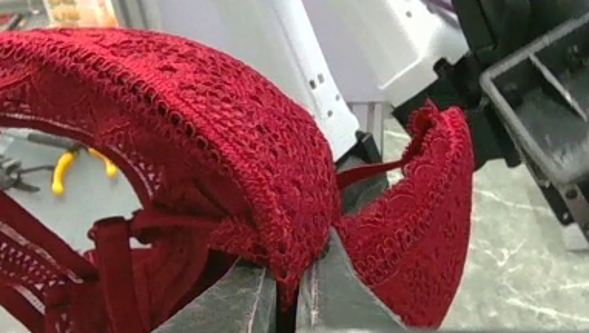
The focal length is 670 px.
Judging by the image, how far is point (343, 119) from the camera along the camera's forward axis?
1.789 feet

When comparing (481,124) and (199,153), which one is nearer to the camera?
(199,153)

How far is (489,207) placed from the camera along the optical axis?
2.323ft

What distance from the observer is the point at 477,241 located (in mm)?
672

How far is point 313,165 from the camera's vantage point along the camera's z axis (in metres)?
0.128

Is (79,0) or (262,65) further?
(79,0)

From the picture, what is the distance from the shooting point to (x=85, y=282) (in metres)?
0.150

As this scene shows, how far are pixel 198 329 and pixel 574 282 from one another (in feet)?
1.963

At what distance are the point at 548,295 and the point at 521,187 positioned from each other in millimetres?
155

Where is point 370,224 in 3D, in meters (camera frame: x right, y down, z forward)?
(0.019, 0.014, 0.164)

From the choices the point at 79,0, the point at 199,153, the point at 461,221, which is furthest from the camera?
the point at 79,0

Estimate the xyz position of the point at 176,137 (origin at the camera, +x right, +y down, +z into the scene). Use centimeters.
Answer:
(-2.0, -0.5, 11.8)

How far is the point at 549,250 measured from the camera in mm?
648

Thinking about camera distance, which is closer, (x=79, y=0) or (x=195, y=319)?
(x=195, y=319)

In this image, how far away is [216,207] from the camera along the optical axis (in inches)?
4.87

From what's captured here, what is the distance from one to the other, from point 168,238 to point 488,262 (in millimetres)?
558

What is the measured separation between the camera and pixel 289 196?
0.115 metres

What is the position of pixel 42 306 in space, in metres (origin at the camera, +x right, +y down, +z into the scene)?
(-0.056, 0.031, 0.151)

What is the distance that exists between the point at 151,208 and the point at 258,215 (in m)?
0.035

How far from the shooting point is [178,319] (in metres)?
0.092

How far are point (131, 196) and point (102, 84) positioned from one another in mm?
688

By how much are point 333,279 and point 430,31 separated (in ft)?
1.108

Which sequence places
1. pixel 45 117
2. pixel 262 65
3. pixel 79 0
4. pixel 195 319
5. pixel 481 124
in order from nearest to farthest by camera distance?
pixel 195 319 < pixel 45 117 < pixel 481 124 < pixel 262 65 < pixel 79 0
